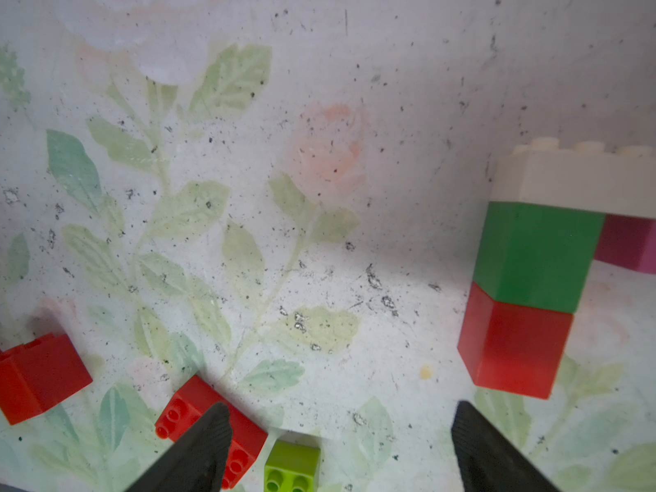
**Question:** To look directly at the red brick at (517, 341), should a person facing the camera head-on turn right or left?
**Answer:** left

**Question:** If a tag for the gripper must sit beside it facing the long white brick at (606, 184), should it go on the gripper's right or left side?
**Answer:** right

**Question:** Going by the picture, should the long white brick at (606, 184) be shifted right or left to make it more off-centre?
**Answer:** right

